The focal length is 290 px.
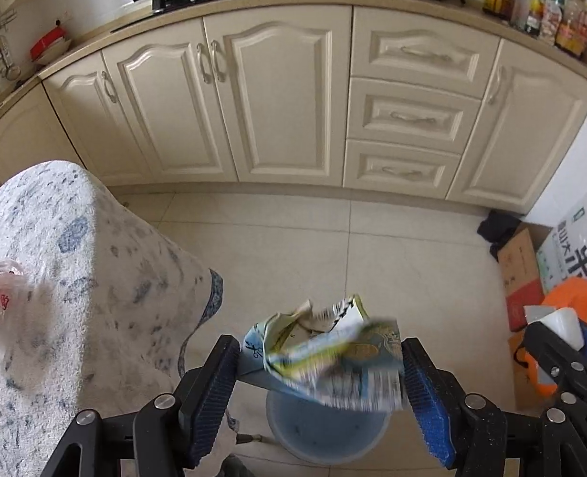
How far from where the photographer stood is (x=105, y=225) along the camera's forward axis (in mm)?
227

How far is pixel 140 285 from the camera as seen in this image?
246mm

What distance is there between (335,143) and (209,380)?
946 mm

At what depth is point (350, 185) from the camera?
108.3cm

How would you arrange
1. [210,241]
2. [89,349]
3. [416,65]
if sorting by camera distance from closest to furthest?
[89,349], [416,65], [210,241]

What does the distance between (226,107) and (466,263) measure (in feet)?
3.26

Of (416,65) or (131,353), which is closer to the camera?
(131,353)

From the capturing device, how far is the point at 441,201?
3.525 ft

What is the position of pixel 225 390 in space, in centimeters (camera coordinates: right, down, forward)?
(-2.4, 5.1, 8.9)

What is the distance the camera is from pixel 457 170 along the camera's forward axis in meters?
0.91

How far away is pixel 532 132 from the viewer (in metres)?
0.69

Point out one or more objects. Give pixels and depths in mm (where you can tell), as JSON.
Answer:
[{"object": "blue bin", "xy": [327, 429], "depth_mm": 662}, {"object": "round table", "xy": [55, 315]}, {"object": "crumpled printed carton", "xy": [331, 363], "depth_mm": 91}]

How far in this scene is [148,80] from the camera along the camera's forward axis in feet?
2.63

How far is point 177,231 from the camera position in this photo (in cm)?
114.2

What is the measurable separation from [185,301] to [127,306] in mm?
109

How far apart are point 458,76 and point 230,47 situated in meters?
0.64

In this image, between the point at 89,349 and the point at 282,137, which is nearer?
the point at 89,349

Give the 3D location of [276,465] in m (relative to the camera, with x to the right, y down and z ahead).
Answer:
(-0.060, 0.598, 0.619)
